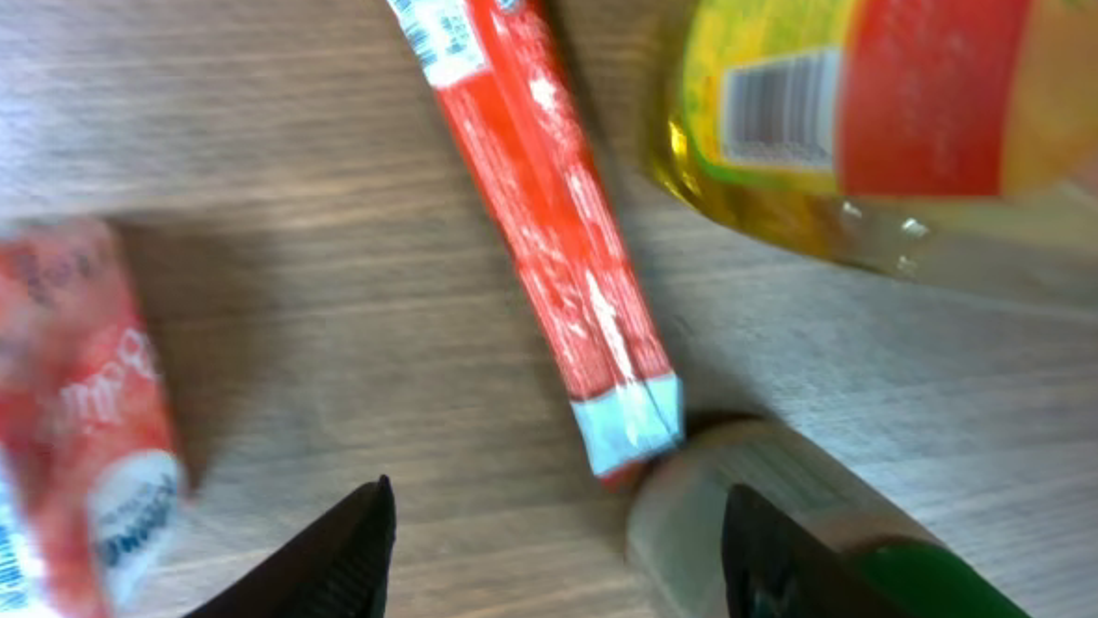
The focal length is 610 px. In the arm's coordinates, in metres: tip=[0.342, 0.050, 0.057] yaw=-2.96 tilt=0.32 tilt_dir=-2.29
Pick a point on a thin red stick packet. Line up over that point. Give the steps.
Thin red stick packet: pixel (466, 0)
Going straight down, the gripper lands at: (494, 365)
Error right in the picture ≈ -0.007 m
Error up in the picture ≈ 0.085 m
Picture right, in the arm's axes = (cos(yaw), sin(yaw)) = (cos(-2.96), sin(-2.96)) = (-0.984, -0.181)
Picture up, in the arm's axes = (-sin(yaw), cos(yaw)) = (0.181, -0.984)
Move = error right × picture right + error up × picture up = -0.007 × (-0.984, -0.181) + 0.085 × (0.181, -0.984) = (0.022, -0.082) m
Target = tip + move = (0.342, 0.050) + (0.022, -0.082) = (0.364, -0.032) m
Length of the move = √(0.022² + (-0.082)²) = 0.085 m
Already lined up (within 0.02 m)? 0.085 ≥ 0.02, so no
